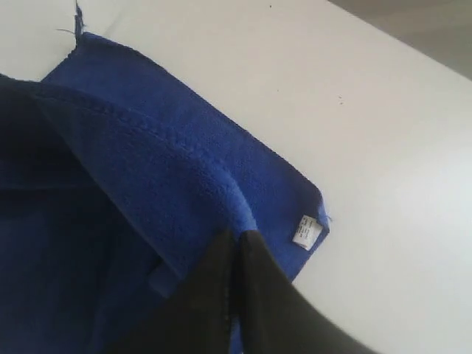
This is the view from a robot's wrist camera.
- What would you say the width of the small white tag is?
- 0.8 in.
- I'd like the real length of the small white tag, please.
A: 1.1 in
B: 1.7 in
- A: 1.1 in
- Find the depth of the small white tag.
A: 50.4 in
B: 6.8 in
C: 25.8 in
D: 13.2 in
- D: 13.2 in
